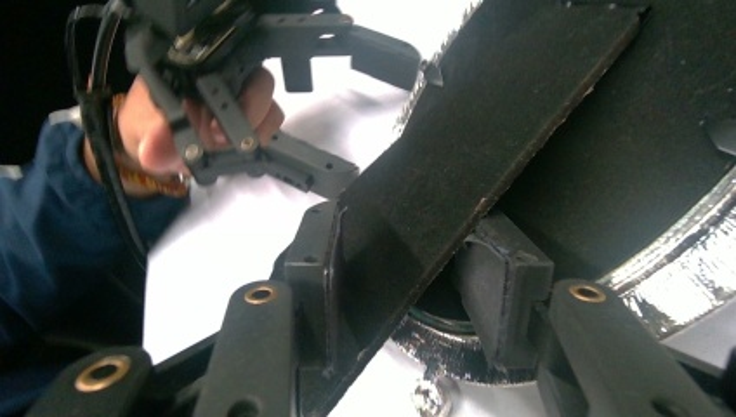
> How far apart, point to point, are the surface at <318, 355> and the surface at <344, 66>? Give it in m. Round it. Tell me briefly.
0.26 meters
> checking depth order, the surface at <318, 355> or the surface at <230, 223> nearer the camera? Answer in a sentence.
I'd say the surface at <318, 355>.
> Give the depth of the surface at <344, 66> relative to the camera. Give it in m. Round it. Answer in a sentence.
I'd say 0.29 meters.
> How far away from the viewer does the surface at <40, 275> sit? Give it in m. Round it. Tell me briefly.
Roughly 0.31 meters.
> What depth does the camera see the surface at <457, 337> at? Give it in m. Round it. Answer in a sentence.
I'd estimate 0.10 meters.
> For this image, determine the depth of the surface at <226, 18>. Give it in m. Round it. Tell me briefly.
0.19 meters from the camera.
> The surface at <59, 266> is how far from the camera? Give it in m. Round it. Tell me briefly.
Looks like 0.31 meters.
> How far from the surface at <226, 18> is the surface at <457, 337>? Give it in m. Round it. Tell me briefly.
About 0.19 meters apart.
